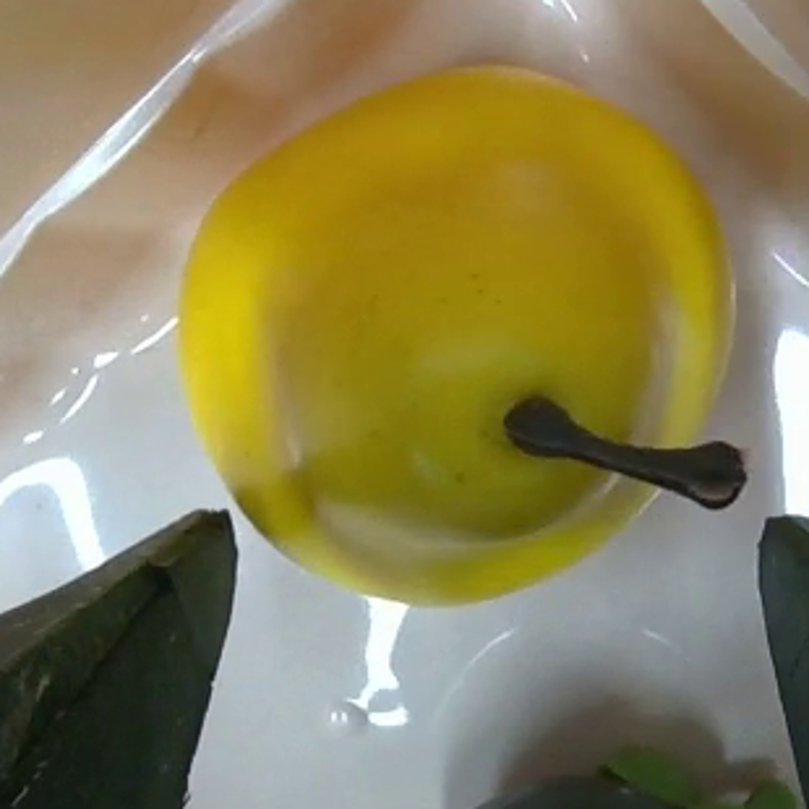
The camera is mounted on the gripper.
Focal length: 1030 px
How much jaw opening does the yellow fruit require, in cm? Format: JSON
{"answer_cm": 7.9}
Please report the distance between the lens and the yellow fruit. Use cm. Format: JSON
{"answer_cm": 13.5}
